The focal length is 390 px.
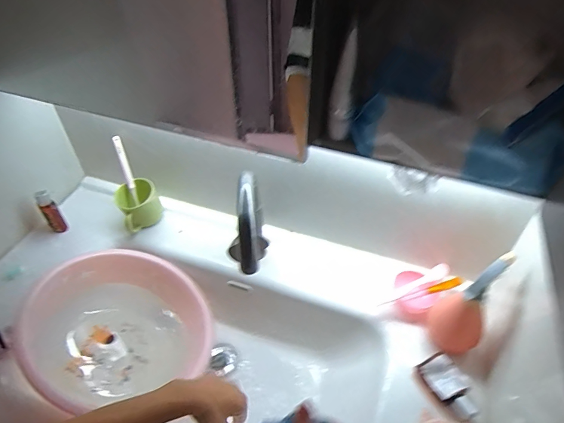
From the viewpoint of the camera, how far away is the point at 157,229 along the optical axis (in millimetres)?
863

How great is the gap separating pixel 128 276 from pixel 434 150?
0.618 metres

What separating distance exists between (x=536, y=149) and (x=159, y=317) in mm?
703

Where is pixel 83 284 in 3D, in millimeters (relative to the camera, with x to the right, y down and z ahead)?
(-384, 142, 763)

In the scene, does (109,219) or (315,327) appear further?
(109,219)

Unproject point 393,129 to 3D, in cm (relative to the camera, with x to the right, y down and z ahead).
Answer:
(12.7, -9.4, 44.9)

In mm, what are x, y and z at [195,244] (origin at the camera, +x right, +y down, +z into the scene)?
(-182, 70, 829)

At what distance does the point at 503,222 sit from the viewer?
59.0 centimetres

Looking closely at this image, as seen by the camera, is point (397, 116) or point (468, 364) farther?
point (468, 364)

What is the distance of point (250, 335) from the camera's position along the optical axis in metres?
0.778

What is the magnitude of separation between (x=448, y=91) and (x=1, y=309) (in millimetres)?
829

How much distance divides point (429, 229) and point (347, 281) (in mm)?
176

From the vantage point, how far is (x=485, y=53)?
423mm

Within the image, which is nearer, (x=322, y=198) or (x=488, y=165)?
(x=488, y=165)

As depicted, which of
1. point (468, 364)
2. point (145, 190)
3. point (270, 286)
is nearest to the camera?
point (468, 364)

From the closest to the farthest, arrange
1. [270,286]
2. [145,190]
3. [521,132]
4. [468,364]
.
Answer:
[521,132] → [468,364] → [270,286] → [145,190]

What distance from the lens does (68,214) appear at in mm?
915

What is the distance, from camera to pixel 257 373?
0.751 metres

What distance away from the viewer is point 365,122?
0.474 metres

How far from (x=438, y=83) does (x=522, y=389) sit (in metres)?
0.441

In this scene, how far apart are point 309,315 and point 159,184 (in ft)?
1.533

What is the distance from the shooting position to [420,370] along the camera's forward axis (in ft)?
1.994

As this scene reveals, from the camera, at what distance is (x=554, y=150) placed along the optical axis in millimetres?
414
